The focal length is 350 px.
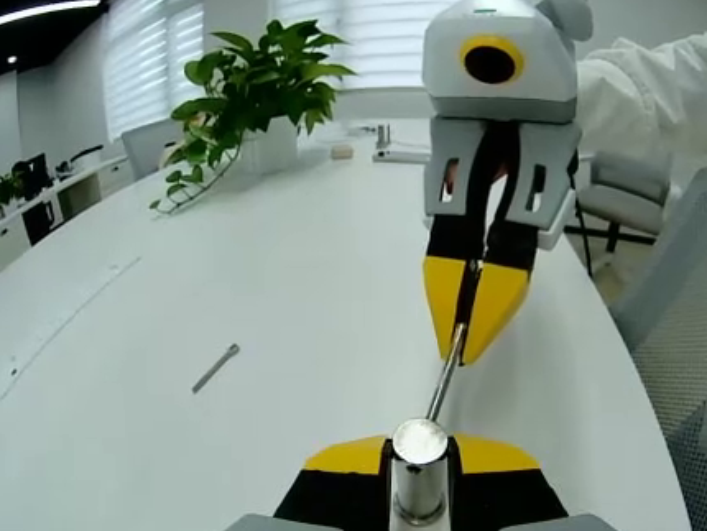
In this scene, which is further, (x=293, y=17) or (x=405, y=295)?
(x=293, y=17)

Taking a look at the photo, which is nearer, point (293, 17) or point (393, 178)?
point (393, 178)

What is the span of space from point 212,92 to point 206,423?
74.9 centimetres

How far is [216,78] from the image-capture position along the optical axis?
27.24 inches

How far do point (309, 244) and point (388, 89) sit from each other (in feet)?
6.713

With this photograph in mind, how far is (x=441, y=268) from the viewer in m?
0.155

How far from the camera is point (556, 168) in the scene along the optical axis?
0.470 feet

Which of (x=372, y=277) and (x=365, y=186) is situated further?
(x=365, y=186)

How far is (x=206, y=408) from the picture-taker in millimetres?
205

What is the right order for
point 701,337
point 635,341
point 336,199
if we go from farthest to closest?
point 336,199
point 635,341
point 701,337

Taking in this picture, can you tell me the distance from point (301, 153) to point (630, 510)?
100.1 centimetres

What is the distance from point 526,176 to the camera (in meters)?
0.149

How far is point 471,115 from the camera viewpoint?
16.5cm

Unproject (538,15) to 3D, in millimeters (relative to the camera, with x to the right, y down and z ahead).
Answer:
(69, -105, 101)

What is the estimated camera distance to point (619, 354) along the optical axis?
20.0cm

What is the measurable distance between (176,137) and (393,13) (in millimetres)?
1549

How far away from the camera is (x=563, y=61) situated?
4.42 inches

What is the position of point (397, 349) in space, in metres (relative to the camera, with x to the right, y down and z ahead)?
(0.030, 0.059, 0.241)

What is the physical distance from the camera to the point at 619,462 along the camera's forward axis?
12.9 centimetres

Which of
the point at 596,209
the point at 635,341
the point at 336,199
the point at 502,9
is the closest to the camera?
the point at 502,9

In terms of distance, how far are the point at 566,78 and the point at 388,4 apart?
7.835 ft

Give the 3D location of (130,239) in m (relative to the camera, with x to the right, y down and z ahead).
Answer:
(-0.389, -0.050, 0.514)

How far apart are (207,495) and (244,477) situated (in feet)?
0.082
